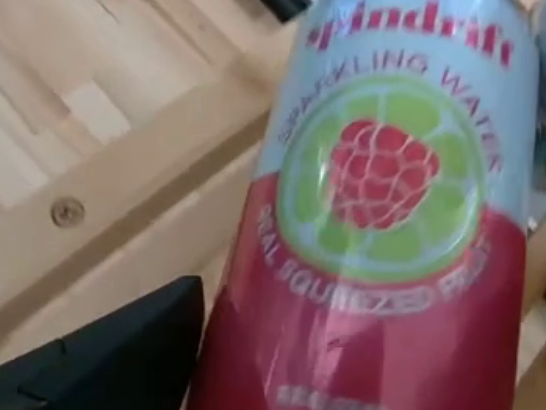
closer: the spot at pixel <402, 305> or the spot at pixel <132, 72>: spot at pixel <402, 305>
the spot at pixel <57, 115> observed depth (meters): 0.327
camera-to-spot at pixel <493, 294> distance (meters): 0.088
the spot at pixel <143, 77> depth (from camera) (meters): 0.343
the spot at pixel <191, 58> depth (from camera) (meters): 0.353
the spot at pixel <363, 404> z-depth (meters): 0.078
